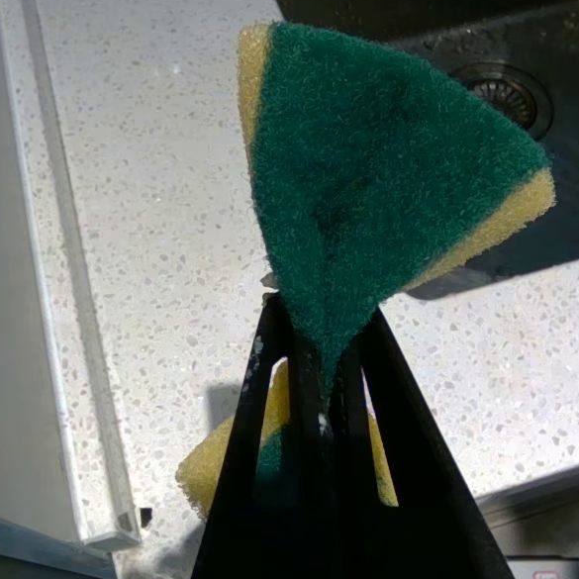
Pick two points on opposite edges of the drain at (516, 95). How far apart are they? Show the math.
Real span ≈ 10.4 cm
Opposite edges: (473, 63), (550, 120)
Apparent span = √((550 - 473)² + (120 - 63)²) = 96 px
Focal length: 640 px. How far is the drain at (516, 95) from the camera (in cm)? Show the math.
Distance = focal length · real span / apparent span = 640 · 10.4 / 96 = 69.3 cm
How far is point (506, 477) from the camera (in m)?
0.293
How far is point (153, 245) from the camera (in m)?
0.356
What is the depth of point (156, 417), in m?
0.313
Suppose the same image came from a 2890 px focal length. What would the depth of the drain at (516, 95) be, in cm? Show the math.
Distance = focal length · real span / apparent span = 2890 · 10.4 / 96 = 313.1 cm
